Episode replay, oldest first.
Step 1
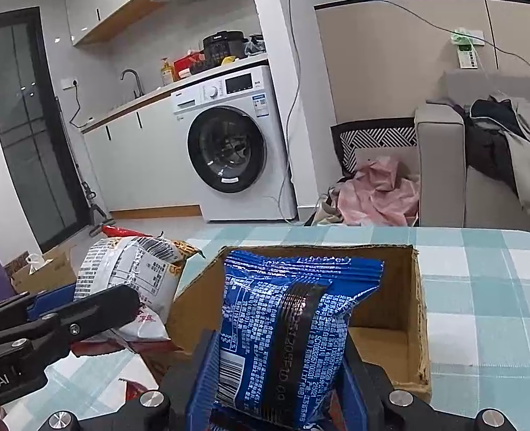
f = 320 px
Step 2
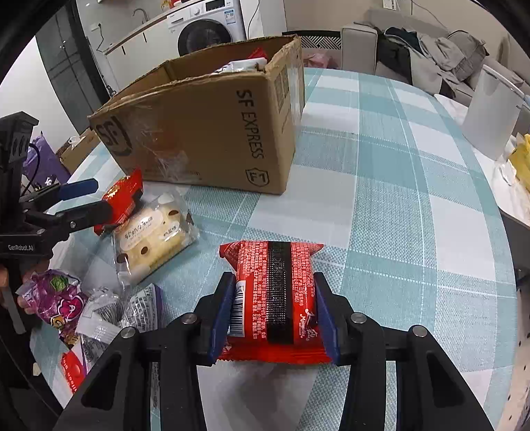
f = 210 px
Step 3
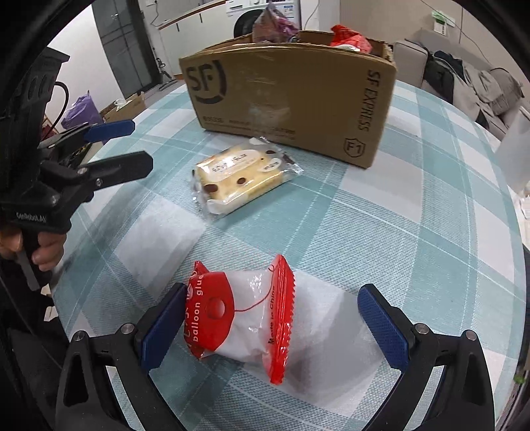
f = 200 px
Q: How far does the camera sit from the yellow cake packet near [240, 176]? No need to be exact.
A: It's roughly 17 cm from the lens.
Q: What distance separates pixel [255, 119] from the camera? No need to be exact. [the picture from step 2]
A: 13 cm from the camera.
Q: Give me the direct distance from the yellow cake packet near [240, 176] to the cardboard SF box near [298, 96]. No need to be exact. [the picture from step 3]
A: Somewhere around 9 cm.
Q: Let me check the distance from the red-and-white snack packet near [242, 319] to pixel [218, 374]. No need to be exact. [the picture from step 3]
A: Close to 6 cm.
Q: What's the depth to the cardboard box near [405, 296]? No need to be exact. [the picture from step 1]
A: 30 cm from the camera.
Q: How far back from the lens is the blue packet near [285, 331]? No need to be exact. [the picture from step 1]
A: 10 cm or so.
